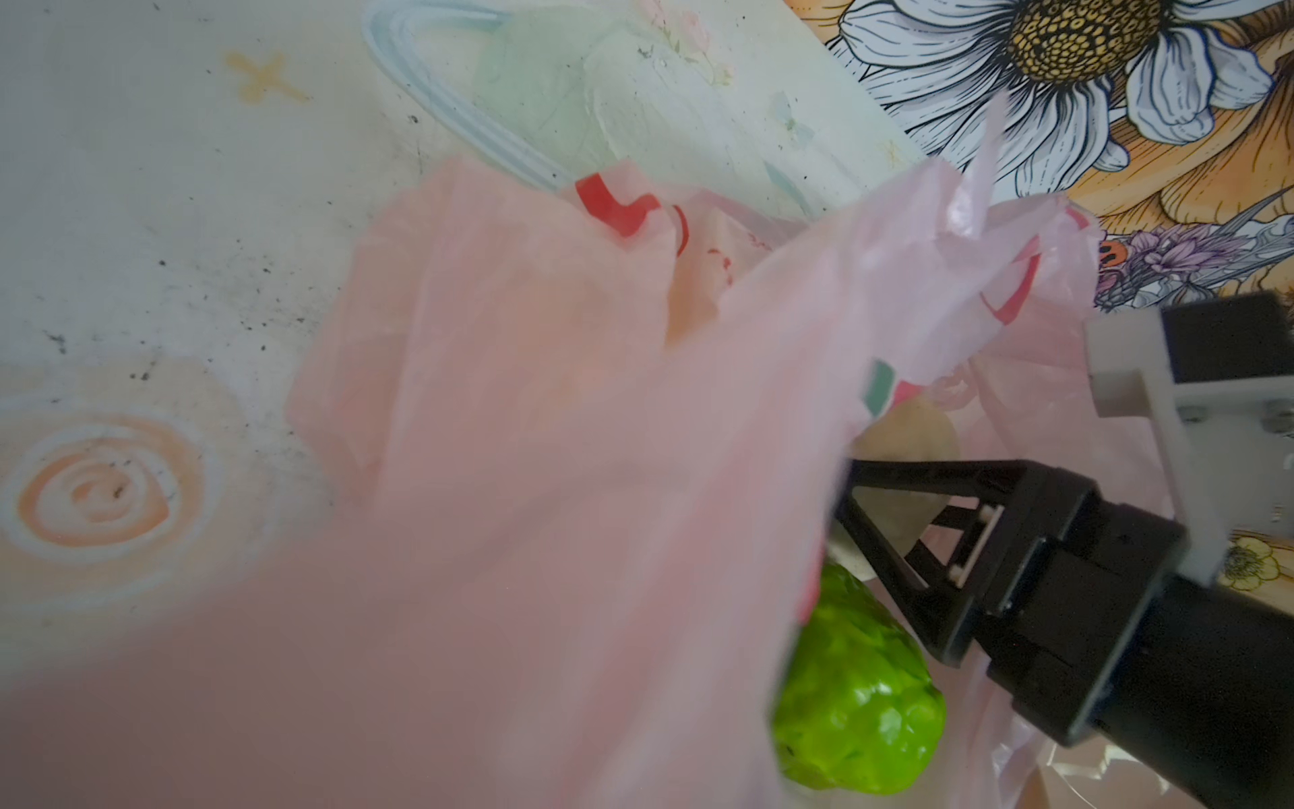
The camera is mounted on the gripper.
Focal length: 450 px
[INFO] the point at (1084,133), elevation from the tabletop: 3.7 inches
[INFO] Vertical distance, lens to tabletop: 6.6 inches
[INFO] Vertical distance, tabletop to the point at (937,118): 0.9 inches
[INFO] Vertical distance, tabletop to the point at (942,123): 0.9 inches
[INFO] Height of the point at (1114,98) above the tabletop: 4.8 inches
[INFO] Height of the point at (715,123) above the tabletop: 0.0 inches
